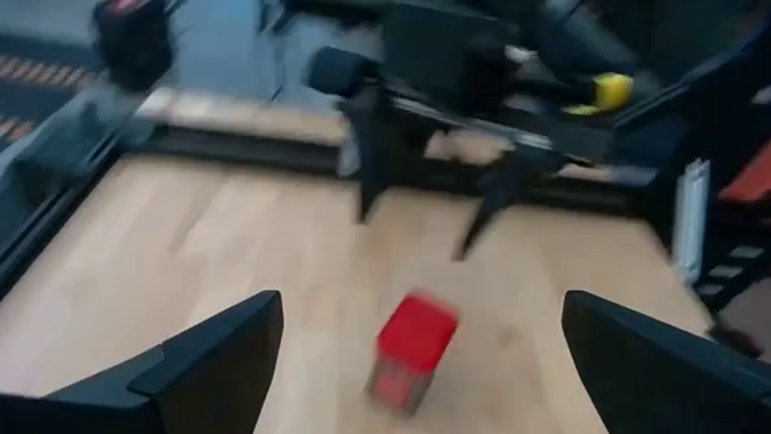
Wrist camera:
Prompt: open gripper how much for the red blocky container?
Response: 4.4 cm.

